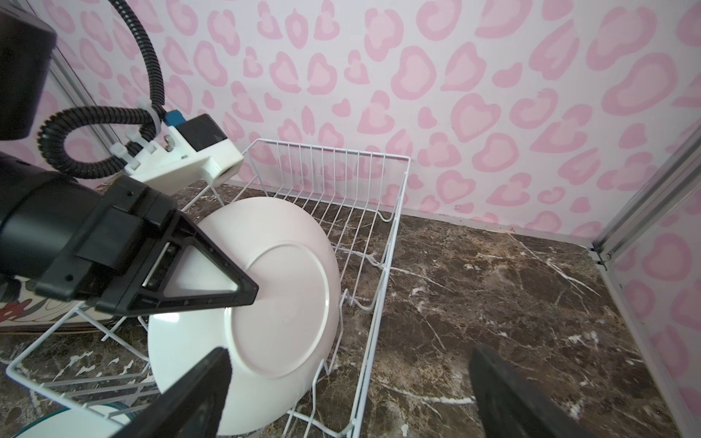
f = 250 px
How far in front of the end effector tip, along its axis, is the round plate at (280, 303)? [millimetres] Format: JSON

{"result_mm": 106}

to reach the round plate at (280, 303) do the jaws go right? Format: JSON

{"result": false}

